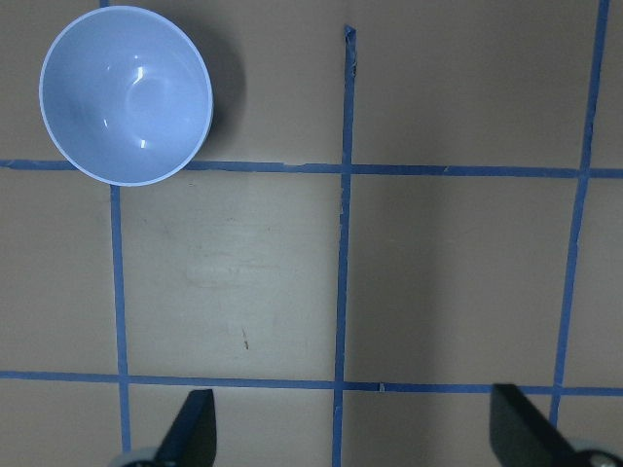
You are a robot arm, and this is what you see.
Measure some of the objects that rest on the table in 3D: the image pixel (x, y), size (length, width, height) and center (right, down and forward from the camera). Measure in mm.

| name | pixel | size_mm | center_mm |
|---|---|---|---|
| light blue bowl | [125, 94] | [147, 144, 67] | [-162, -124, 426] |

